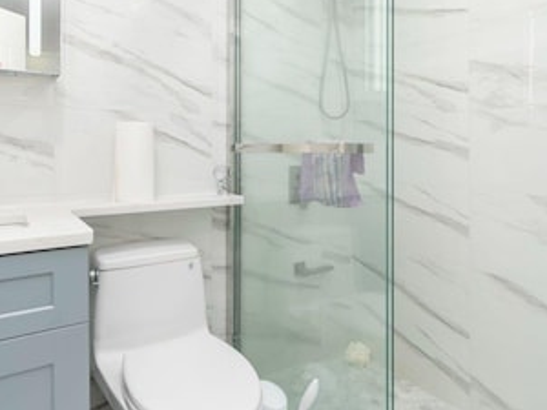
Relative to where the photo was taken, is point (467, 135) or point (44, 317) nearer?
point (44, 317)

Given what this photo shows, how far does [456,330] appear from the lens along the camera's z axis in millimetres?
1839

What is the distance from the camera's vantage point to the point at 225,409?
110cm

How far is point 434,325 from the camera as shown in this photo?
190 cm

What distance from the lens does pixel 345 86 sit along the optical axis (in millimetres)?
1230

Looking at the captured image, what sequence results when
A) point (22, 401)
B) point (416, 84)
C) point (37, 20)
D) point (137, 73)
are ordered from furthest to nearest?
point (416, 84)
point (137, 73)
point (37, 20)
point (22, 401)

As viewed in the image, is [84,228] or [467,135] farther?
[467,135]

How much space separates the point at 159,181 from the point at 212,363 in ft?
2.24

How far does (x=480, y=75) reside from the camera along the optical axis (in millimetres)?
1662

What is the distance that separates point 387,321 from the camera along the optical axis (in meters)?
1.22

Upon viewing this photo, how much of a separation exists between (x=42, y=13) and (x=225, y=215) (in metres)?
0.99

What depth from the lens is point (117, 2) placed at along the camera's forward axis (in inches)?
57.3

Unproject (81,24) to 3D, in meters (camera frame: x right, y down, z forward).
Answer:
(-0.67, -0.63, 1.40)

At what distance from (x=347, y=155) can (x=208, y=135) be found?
2.20ft

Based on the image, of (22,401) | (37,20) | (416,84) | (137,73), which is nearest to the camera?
(22,401)

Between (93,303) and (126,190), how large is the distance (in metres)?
0.37

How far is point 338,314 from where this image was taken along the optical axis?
138 cm

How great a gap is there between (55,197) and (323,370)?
1.04 meters

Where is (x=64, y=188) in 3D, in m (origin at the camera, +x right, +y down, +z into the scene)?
(-0.73, -0.06, 1.44)

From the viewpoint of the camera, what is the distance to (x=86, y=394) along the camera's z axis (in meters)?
1.02

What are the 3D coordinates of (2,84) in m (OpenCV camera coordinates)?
(-0.88, -0.39, 1.30)

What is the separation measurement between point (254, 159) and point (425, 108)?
76 cm

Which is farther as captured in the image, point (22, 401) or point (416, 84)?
point (416, 84)
